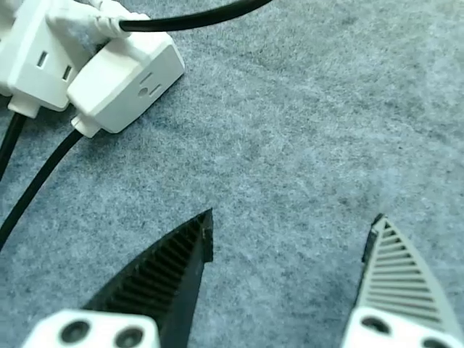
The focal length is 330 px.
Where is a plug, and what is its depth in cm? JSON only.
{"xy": [129, 74], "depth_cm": 13.4}
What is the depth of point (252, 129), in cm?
15.2
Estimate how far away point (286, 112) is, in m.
0.152
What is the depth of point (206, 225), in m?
0.121
